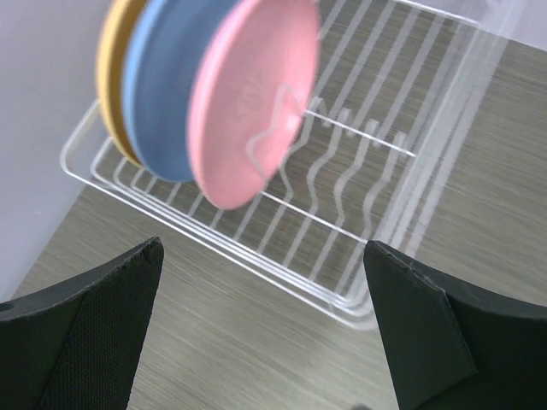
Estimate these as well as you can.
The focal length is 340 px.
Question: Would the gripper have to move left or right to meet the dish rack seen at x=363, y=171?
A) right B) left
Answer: A)

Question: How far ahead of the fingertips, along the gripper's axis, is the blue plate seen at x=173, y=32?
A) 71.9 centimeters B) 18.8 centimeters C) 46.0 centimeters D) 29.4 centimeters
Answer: B)

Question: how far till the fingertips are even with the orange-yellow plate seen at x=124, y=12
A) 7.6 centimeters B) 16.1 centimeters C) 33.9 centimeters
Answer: B)

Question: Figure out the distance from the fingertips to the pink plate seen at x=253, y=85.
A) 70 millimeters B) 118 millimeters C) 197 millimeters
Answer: C)

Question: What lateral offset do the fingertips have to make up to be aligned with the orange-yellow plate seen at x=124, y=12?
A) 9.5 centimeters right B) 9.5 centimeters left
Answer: B)

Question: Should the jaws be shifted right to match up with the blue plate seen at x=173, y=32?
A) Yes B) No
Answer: B)

